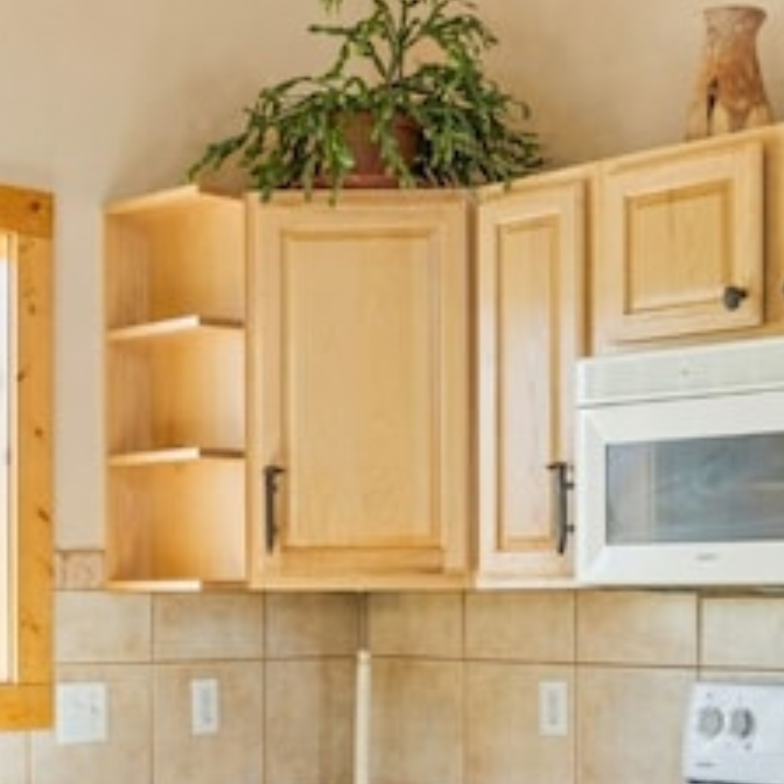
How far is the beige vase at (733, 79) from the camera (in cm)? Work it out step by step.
Edges: (722, 5), (729, 134)
Actual size ~ 21.5 cm
Apparent size = sqrt((729 - 722)**2 + (134 - 5)**2) = 129 px
Focal length ~ 2020 px
Depth = focal length * actual size / apparent size = 2020 * 21.5 / 129 = 336.7 cm
